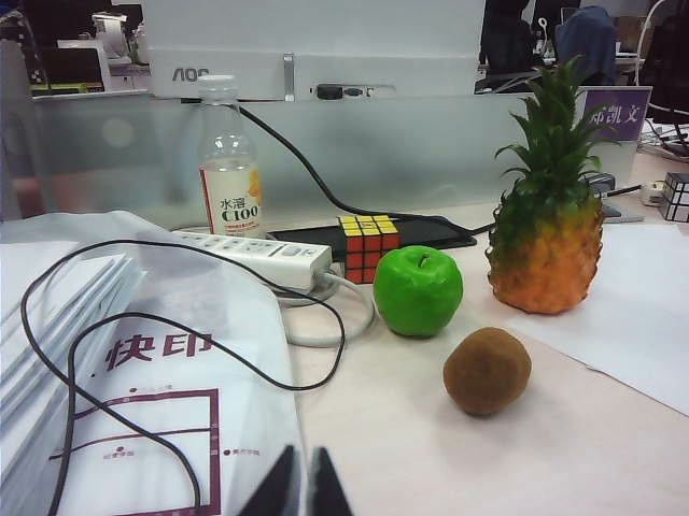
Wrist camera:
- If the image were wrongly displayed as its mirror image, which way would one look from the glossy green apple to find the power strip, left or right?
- right
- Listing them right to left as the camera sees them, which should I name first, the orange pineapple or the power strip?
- the orange pineapple
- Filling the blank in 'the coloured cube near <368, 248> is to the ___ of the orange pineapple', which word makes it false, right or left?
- right
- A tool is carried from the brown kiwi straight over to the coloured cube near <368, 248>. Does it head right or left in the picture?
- left
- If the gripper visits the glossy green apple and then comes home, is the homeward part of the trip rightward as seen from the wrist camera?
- no
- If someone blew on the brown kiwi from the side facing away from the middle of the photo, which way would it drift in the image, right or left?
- left
